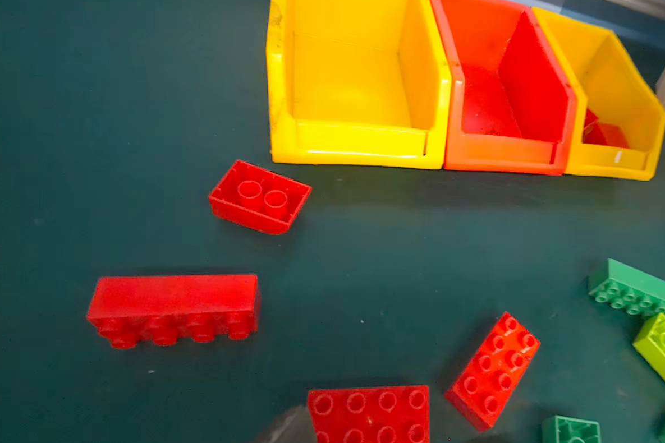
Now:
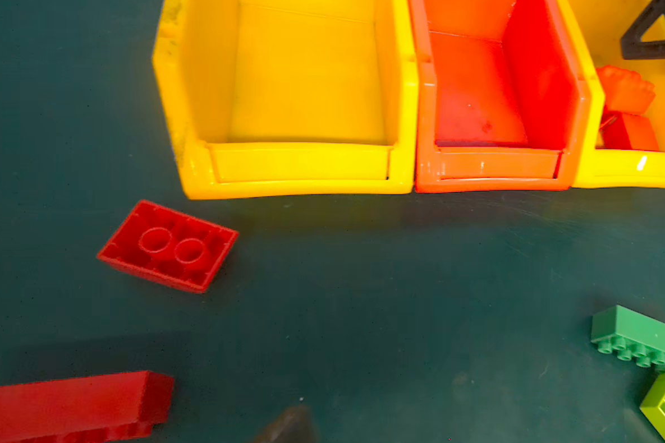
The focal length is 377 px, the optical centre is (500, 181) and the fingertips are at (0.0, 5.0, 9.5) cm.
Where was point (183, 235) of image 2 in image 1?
[270, 188]
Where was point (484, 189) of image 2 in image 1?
[497, 170]
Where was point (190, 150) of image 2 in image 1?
[282, 120]
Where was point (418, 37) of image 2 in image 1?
[448, 49]
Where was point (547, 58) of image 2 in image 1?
[539, 75]
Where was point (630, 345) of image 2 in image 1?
[621, 289]
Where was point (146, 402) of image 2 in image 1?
[255, 300]
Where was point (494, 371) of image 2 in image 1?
[514, 311]
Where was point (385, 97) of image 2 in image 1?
[412, 102]
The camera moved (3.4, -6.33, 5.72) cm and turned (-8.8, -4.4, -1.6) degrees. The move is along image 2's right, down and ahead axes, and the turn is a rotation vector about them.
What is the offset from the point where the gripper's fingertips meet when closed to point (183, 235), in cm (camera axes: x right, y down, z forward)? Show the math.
Match in image 1: (270, 188)
Lens distortion: small
Without the rotation = (270, 188) rotated by (8.8, 4.4, 1.6) degrees = (307, 125)
Shift in x = 307 - 183 = 124 px
Pixels from centre = 307 - 500 = -193 px
Depth = (focal length × move right - pixels from centre × move ahead) / shift = (377 × 3.4 - (-193) × 5.72) / 124 = (1281.8 - (-1103.96)) / 124 = 2385.76 / 124 = 19.2 cm
Right of the camera ≈ -16.2 cm
Down from the camera ≈ 2.6 cm
Offset = (right, down, depth) - fingertips = (-16.2, 2.6, 19.2) - (0.0, 5.0, 9.5) = (-16.2, -2.4, 9.7) cm
If I closed now, would that point be between the fingertips? no
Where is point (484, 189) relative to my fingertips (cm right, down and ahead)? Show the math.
Match in image 1: (497, 170)
Lens distortion: small
Without the rotation = (497, 170) rotated by (8.8, 4.4, 1.6) degrees = (527, 112)
Shift in y = 112 - 189 = -77 px
Pixels from centre = 112 - 181 = -69 px
Depth = (focal length × move down - pixels from centre × move ahead) / shift = (377 × (-6.33) - (-69) × 5.72) / (-77) = (-2386.41 - (-394.68)) / (-77) = -1991.73 / (-77) = 25.9 cm
Right of the camera = (x - centre x) × depth / focal length = (484 - 500) × 25.9 / 377 = -1.1 cm
Down from the camera = (y - centre y) × depth / focal length = (189 - 181) × 25.9 / 377 = 0.5 cm
Offset = (right, down, depth) - fingertips = (-1.1, 0.5, 25.9) - (0.0, 5.0, 9.5) = (-1.1, -4.5, 16.4) cm
If I closed now, would that point be between the fingertips? no
